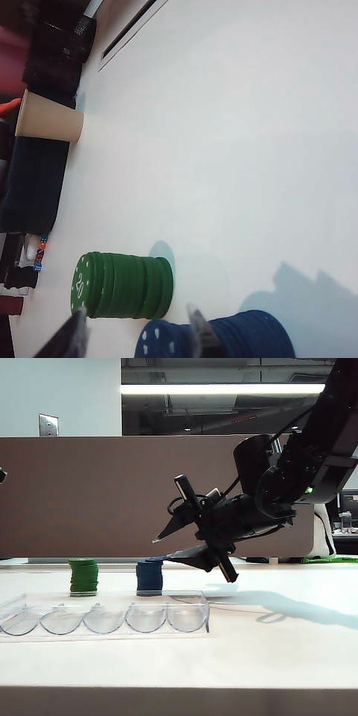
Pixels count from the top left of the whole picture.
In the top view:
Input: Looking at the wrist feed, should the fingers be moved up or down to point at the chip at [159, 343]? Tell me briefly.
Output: Down in the wrist-cam view.
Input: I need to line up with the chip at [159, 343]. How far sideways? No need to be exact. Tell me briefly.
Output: 5 millimeters to the right or so.
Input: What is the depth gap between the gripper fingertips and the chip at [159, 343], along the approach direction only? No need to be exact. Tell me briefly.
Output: Approximately 9 millimeters.
